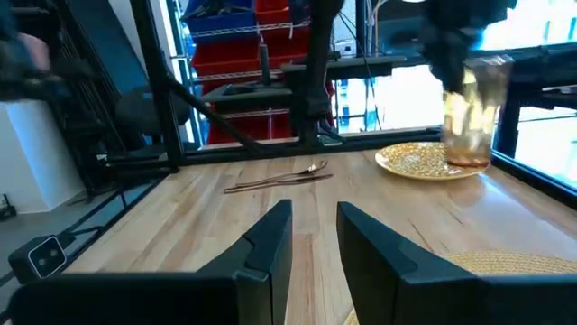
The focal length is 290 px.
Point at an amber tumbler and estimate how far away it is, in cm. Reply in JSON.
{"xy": [473, 105], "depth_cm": 50.6}
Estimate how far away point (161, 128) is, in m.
0.757
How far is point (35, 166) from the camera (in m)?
2.476
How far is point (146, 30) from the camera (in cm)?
65.9
